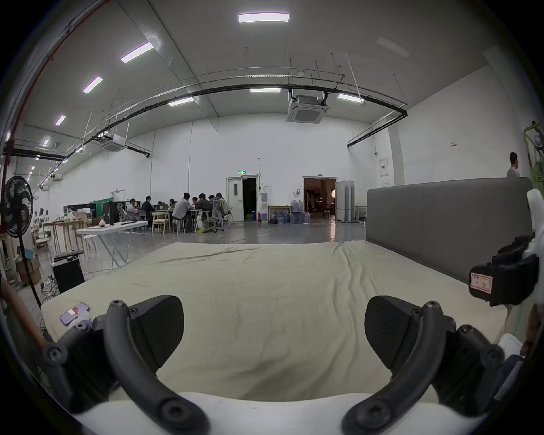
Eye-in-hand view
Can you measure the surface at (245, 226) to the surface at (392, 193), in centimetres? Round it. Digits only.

565

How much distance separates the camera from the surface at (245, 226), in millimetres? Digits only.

6276

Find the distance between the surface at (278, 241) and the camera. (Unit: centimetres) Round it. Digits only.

383

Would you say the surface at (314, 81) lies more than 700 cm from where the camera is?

No

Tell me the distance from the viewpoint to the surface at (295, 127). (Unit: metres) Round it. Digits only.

6.99

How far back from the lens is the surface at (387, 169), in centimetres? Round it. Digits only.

644

